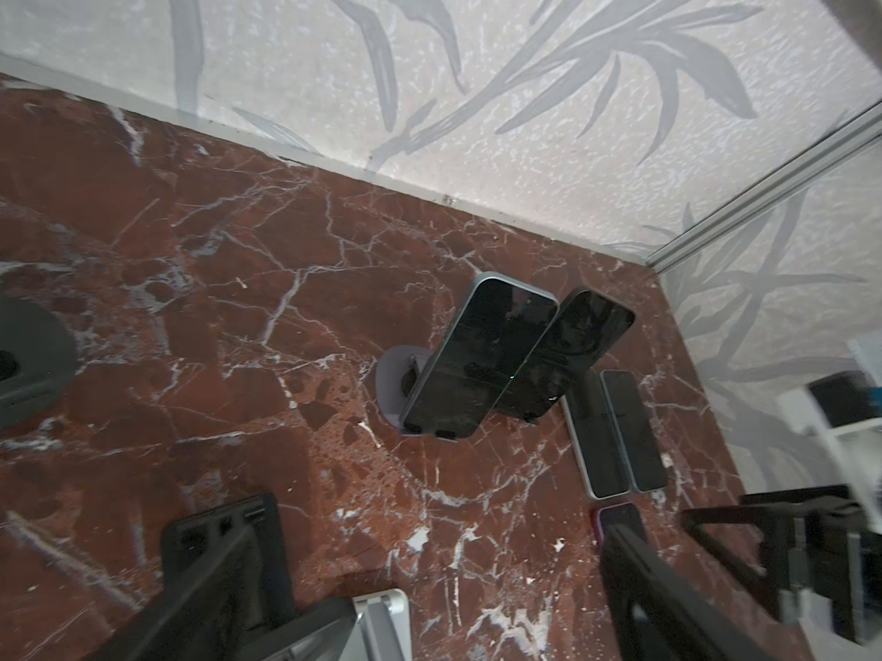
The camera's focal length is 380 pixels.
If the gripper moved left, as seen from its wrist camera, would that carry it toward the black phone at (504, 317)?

no

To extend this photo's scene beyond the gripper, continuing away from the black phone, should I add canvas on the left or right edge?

left

